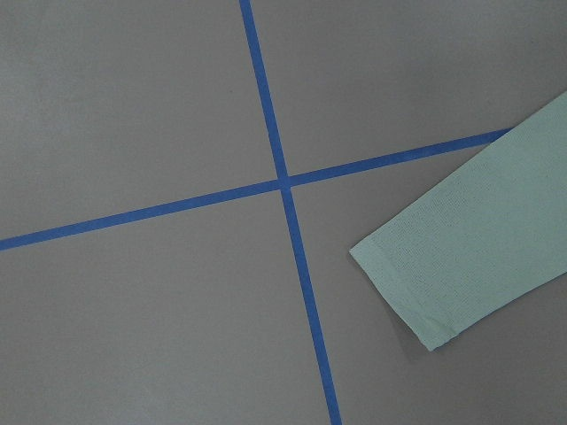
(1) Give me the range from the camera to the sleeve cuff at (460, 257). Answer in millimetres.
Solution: about 391 millimetres
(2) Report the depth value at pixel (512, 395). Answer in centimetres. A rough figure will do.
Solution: about 39 centimetres
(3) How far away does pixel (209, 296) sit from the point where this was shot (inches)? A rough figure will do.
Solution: about 16 inches
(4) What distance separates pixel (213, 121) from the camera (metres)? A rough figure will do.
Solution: about 0.40 metres
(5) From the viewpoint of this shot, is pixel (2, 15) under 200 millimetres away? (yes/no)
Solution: no
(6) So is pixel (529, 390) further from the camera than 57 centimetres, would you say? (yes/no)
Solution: no
